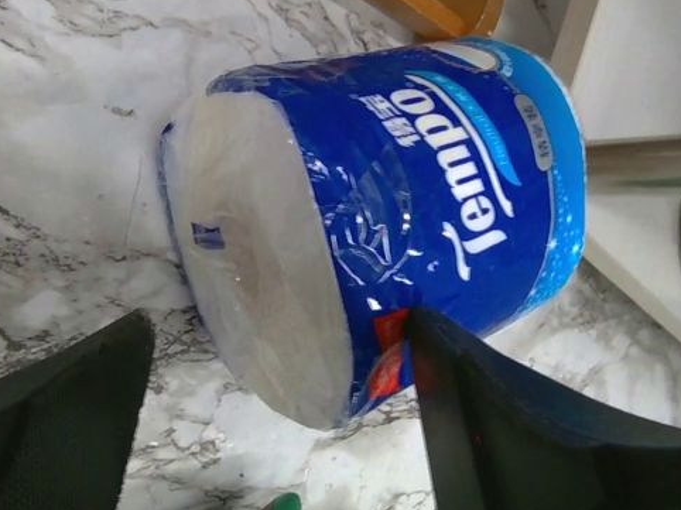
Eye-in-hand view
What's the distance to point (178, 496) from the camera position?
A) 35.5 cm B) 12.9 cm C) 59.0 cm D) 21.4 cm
D) 21.4 cm
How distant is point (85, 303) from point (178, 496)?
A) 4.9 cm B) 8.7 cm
B) 8.7 cm
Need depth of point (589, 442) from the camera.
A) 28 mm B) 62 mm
B) 62 mm
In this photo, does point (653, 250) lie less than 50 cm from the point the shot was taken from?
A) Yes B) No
A) Yes
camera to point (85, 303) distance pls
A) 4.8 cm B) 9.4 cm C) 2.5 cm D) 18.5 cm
D) 18.5 cm
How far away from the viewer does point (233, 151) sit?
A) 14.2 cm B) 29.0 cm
A) 14.2 cm
